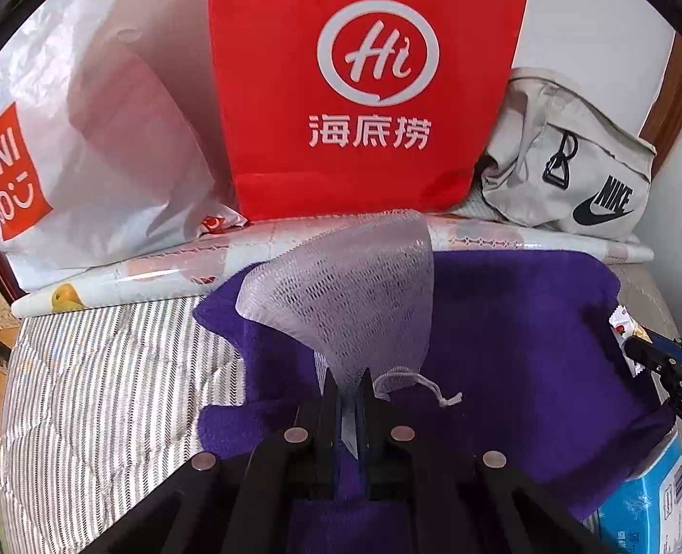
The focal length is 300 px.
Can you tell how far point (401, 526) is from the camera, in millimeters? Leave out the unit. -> 114
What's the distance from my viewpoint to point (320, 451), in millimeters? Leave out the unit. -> 68
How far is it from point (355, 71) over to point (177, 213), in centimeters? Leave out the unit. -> 16.9
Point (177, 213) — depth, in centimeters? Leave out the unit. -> 20.6
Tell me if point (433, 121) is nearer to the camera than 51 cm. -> Yep.
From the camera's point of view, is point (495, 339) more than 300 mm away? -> Nope.
